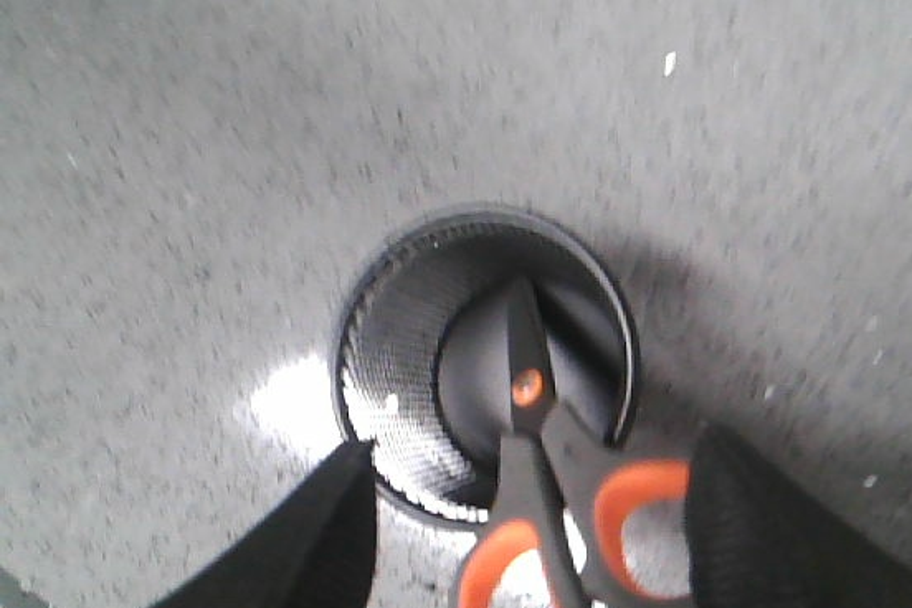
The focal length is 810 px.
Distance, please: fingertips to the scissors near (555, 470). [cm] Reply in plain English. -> From the end effector fingertips to the scissors near (555, 470) it is 6.8 centimetres.
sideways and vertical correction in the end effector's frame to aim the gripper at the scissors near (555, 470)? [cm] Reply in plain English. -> The alignment correction needed for the scissors near (555, 470) in gripper coordinates is 0.5 centimetres right and 3.6 centimetres down.
